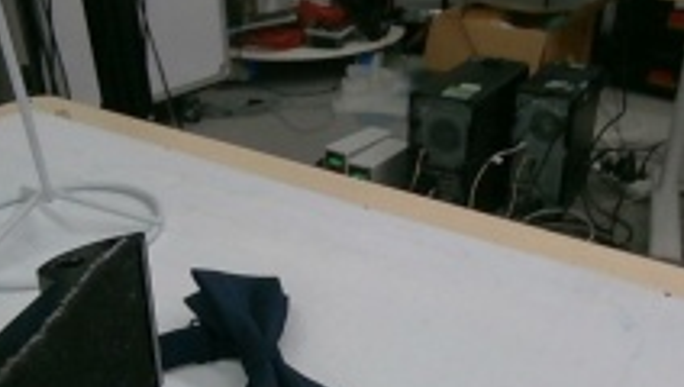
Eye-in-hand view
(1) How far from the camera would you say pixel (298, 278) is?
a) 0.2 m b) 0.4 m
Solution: b
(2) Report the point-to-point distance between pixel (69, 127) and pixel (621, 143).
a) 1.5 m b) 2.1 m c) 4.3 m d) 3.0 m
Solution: b
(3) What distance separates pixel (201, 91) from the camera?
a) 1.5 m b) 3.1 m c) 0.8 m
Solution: b
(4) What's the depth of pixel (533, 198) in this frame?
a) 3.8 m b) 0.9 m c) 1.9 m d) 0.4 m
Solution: c
